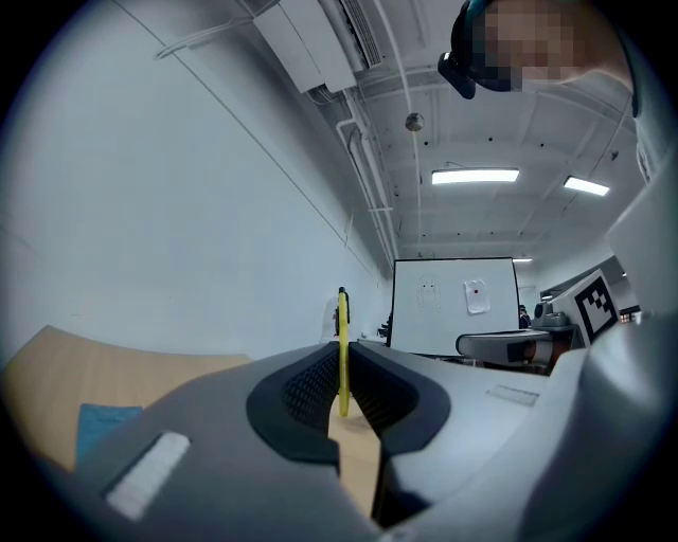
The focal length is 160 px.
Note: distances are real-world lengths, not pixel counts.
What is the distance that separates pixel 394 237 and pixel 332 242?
1490 mm

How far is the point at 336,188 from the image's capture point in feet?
6.384

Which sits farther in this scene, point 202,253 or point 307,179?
point 307,179

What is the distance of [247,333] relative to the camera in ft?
2.804

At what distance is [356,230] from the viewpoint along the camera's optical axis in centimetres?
255.6

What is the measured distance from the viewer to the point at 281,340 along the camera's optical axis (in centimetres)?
110.5

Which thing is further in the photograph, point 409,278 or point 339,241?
point 339,241

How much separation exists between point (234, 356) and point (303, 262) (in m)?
0.881

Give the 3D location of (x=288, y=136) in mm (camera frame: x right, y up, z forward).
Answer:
(-445, 1153, 1118)

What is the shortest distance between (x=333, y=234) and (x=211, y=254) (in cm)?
134.8

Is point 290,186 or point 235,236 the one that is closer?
point 235,236

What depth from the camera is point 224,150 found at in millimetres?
664

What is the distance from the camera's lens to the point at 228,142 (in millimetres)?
674

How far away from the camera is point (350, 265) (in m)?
2.317

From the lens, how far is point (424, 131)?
1.630 m

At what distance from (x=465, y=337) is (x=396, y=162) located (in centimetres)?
278.3

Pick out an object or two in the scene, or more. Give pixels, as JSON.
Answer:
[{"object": "knife", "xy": [342, 343]}]

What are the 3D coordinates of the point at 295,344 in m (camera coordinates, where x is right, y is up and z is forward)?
(-0.375, -0.637, 1.235)
